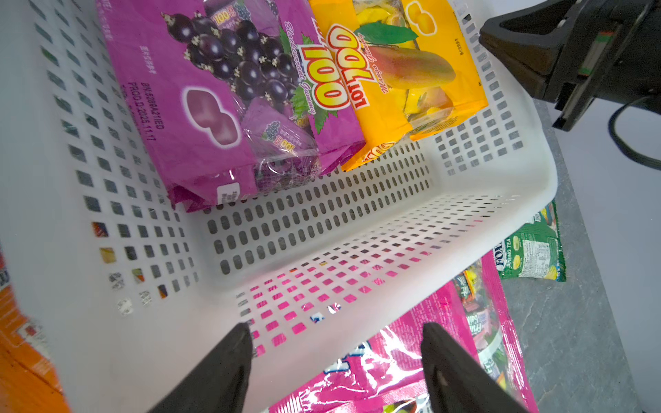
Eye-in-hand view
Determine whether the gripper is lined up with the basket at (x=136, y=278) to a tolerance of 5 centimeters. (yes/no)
No
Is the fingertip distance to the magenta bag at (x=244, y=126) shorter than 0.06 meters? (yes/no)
No
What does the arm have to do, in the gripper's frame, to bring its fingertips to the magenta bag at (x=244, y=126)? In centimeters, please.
5.7 centimeters left, 6.2 centimeters up and 9.2 centimeters forward
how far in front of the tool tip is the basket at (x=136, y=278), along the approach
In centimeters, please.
1.9 centimeters
